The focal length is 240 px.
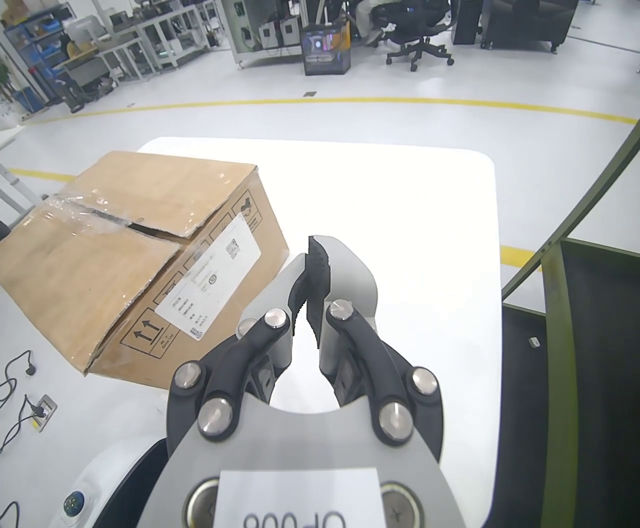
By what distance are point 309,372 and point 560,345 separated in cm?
48.1

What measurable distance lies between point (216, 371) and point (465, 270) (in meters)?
0.350

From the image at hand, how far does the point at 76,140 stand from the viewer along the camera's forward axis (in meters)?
2.704

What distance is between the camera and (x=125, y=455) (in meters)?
0.513

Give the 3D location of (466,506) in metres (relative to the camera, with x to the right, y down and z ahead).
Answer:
(0.143, 0.220, 0.192)

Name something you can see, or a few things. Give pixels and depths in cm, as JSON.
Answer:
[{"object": "box", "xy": [135, 250], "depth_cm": 22.3}, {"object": "socket", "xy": [48, 410], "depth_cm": 89.2}, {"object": "white label", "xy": [207, 280], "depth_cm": 25.4}]

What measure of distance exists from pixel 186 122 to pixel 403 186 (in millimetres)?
2673

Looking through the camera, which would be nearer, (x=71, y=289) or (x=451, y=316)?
(x=71, y=289)

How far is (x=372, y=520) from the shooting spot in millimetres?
42

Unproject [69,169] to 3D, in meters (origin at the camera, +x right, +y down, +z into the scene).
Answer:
(-2.361, -0.900, 2.234)

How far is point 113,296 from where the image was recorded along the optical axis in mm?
196

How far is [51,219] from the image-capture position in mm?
285

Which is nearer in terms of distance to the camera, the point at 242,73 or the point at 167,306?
the point at 167,306

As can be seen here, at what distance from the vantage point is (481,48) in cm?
229.4

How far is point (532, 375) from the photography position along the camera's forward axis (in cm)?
63.7

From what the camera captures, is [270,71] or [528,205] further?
[270,71]

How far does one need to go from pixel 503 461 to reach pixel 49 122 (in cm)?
622.1

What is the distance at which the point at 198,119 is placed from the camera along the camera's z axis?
2.319 metres
